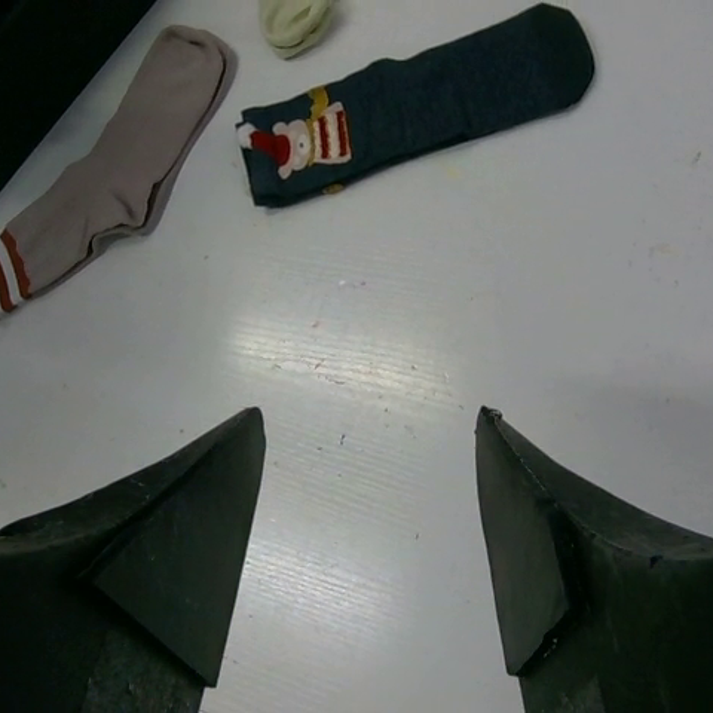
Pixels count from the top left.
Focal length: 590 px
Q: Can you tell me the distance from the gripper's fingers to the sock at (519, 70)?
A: Close to 0.328 m.
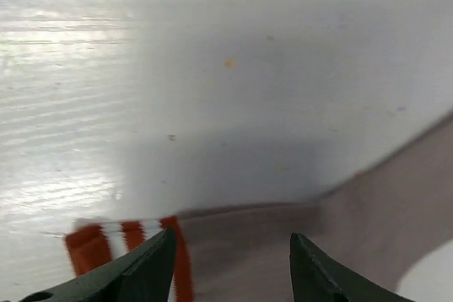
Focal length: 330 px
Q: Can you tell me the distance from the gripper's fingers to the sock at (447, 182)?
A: Close to 0.145 m.
